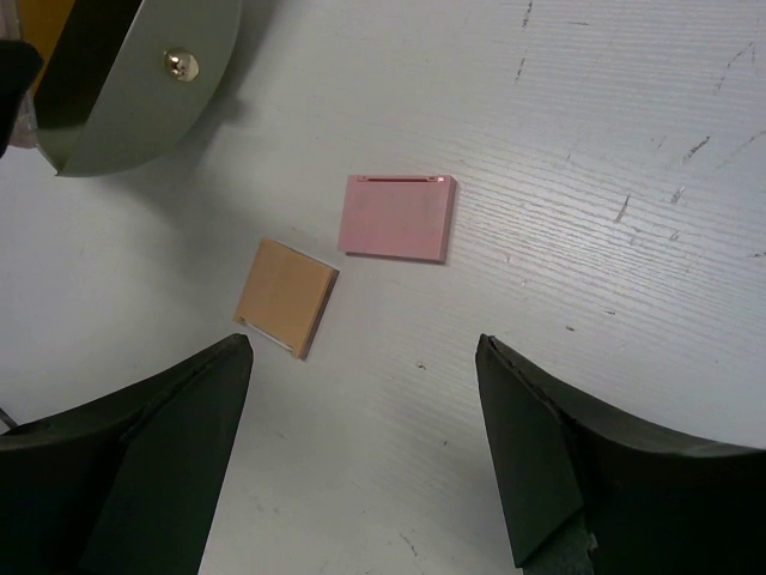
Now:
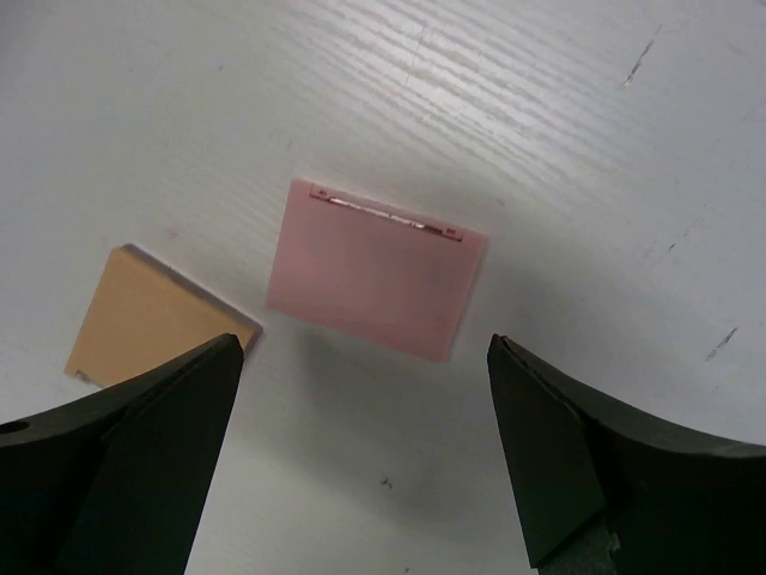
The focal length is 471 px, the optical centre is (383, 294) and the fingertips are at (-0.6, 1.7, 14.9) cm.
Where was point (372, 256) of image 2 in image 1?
[391, 204]
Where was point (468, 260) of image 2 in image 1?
[443, 192]
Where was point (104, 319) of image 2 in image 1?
[255, 281]
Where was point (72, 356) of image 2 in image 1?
[237, 310]
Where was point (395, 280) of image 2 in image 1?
[405, 215]
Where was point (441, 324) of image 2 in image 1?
[434, 236]
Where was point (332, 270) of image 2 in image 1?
[371, 218]
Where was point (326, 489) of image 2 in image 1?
[385, 379]
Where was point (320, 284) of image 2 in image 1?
[365, 229]
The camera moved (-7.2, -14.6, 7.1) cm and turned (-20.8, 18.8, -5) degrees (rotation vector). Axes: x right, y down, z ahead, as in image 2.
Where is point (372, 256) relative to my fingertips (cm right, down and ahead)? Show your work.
In image 1: (391, 204)
Lens distortion: small
With the camera's turn undone = (391, 204) rotated by (20.8, -18.8, 5) degrees = (237, -14)
Parallax in y = -14 − 256 = -270 px
Pixels from centre = -14 − 294 = -308 px
Depth = (focal length × move down − pixels from centre × move ahead) ÷ parallax = (471 × (-14.6) − (-308) × 7.1) ÷ (-270) = (-6876.6 − (-2186.8)) ÷ (-270) = -4689.8 ÷ (-270) = 17.4 cm
Right of the camera = (x − centre x) × depth ÷ focal length = (372 − 383) × 17.4 ÷ 471 = -0.4 cm
Down from the camera = (y − centre y) × depth ÷ focal length = (256 − 294) × 17.4 ÷ 471 = -1.4 cm
Offset = (right, down, depth) − fingertips = (-0.4, -1.4, 17.4) − (-0.6, 1.7, 14.9) = (0.2, -3.1, 2.5) cm
Between the fingers? no
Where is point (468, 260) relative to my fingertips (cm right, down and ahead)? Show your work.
In image 1: (443, 192)
Lens distortion: small
With the camera's turn undone = (443, 192) rotated by (20.8, -18.8, 5) degrees = (301, -16)
Parallax in y = -16 − 260 = -276 px
Pixels from centre = -16 − 294 = -310 px
Depth = (focal length × move down − pixels from centre × move ahead) ÷ parallax = (471 × (-14.6) − (-310) × 7.1) ÷ (-276) = (-6876.6 − (-2201)) ÷ (-276) = -4675.6 ÷ (-276) = 16.9 cm
Right of the camera = (x − centre x) × depth ÷ focal length = (468 − 383) × 16.9 ÷ 471 = 3.0 cm
Down from the camera = (y − centre y) × depth ÷ focal length = (260 − 294) × 16.9 ÷ 471 = -1.2 cm
Offset = (right, down, depth) − fingertips = (3.0, -1.2, 16.9) − (-0.6, 1.7, 14.9) = (3.6, -2.9, 2.0) cm
Between the fingers? no
